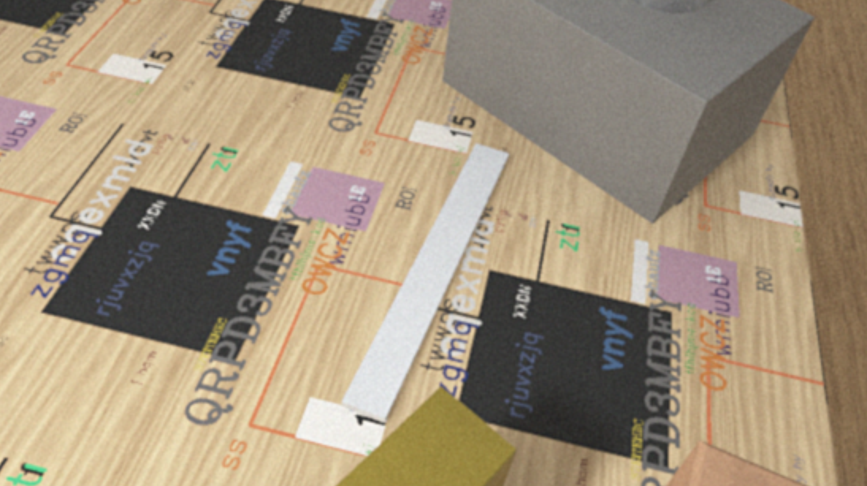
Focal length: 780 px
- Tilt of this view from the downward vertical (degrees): 41
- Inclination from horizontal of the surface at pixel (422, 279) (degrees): 0
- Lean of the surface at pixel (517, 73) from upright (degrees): 0
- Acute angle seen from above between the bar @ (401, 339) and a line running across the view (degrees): 69
